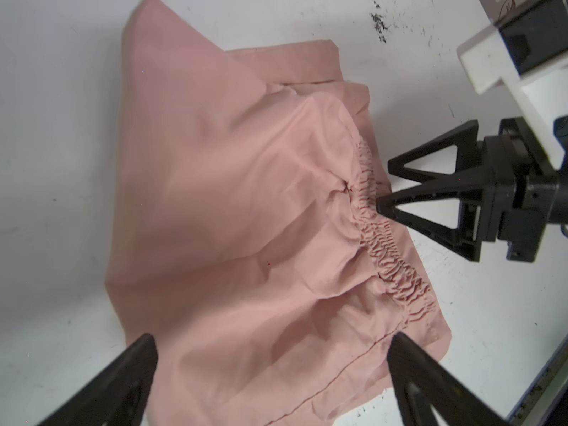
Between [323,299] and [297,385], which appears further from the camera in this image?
[323,299]

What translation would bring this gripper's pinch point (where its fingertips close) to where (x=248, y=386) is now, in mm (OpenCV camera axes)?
(-17, 56, 61)

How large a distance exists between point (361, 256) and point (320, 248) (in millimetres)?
45

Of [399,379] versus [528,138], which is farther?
[528,138]

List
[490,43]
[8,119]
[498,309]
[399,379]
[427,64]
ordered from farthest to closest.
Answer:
1. [427,64]
2. [498,309]
3. [8,119]
4. [490,43]
5. [399,379]

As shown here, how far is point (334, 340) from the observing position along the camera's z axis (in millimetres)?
177

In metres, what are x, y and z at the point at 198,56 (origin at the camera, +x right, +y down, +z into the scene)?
(-0.057, -0.097, 0.153)

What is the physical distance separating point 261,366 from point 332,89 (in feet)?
0.841

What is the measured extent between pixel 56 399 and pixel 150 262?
0.359 ft

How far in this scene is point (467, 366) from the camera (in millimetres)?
289

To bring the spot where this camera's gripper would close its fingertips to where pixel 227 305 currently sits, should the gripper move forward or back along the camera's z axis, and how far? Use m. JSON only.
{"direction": "forward", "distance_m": 0.061}

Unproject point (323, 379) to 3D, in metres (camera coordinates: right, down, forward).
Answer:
(0.026, 0.107, 0.168)

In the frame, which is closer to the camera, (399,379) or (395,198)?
(399,379)

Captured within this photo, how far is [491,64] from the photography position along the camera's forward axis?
0.150 metres

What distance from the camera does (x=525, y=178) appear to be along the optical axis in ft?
0.507

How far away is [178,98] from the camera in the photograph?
150 millimetres

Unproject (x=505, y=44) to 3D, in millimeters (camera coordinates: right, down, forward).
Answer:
(128, -91, 143)

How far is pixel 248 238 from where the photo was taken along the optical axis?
18.1 cm

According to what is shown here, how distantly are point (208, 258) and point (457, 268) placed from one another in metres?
0.307

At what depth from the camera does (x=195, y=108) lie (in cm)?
15.5

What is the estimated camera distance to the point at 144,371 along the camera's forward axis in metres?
0.084

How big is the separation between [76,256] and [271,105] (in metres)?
0.183

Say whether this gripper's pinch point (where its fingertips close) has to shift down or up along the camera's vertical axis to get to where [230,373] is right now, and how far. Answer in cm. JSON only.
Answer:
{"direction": "down", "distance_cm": 4.9}

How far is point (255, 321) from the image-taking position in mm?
168

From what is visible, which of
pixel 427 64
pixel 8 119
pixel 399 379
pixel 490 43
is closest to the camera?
pixel 399 379

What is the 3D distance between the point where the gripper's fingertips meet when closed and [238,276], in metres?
0.078

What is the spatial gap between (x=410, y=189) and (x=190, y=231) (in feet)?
0.564
